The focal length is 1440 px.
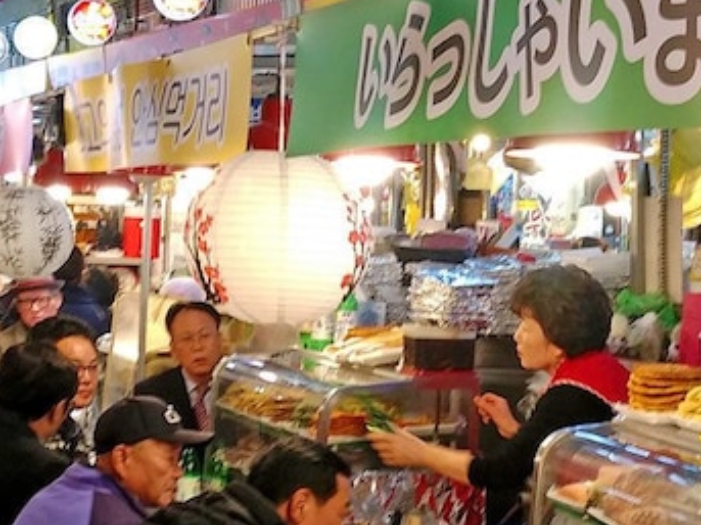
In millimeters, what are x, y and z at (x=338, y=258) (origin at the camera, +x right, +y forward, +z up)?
(-41, 5329, 13)

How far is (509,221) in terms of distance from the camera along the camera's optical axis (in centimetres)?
1178

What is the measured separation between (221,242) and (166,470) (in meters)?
0.85

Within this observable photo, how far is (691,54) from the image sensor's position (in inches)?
127

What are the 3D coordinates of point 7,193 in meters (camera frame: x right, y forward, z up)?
(-2.07, 8.97, 0.41)

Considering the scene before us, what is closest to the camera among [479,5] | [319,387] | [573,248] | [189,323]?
[479,5]

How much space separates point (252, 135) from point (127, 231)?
3906mm

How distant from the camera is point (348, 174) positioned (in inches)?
329

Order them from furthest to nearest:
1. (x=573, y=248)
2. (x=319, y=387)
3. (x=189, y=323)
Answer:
(x=573, y=248)
(x=189, y=323)
(x=319, y=387)

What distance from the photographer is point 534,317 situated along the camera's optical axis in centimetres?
543

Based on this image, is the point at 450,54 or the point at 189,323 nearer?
the point at 450,54

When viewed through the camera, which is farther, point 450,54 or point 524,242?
point 524,242

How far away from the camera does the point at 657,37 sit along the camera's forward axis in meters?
3.36

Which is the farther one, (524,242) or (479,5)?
(524,242)

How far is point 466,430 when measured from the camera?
20.2 ft

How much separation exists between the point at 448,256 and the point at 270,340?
3.79 ft

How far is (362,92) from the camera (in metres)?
5.17

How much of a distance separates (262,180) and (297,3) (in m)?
0.98

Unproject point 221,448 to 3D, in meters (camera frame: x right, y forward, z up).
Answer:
(-0.62, 7.05, -0.91)

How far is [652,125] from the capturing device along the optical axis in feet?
11.0

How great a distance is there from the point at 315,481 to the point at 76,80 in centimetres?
548

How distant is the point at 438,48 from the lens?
4.54 metres

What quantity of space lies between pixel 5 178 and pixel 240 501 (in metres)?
7.71
